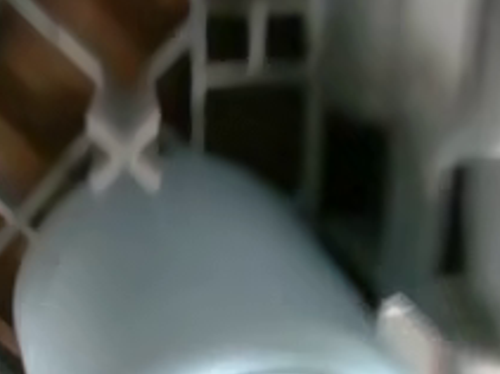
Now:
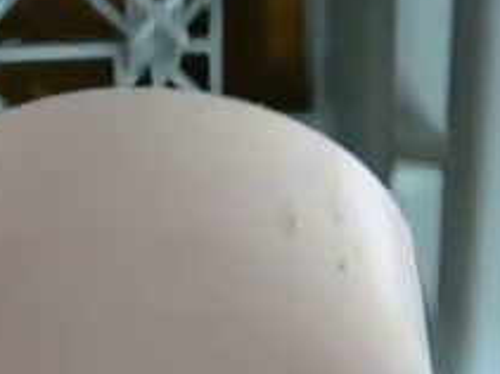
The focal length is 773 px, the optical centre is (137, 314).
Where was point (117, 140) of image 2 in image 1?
moved
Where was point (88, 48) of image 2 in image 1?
out of view
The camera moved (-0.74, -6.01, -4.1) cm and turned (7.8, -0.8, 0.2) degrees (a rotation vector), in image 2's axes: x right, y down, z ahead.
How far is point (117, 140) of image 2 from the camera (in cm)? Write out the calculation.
Same point in image 1: it moved, so can't triangulate
Depth: about 7.8 cm
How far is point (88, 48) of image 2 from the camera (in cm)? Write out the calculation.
Same point in image 1: out of view, so can't triangulate
Depth: about 20.2 cm
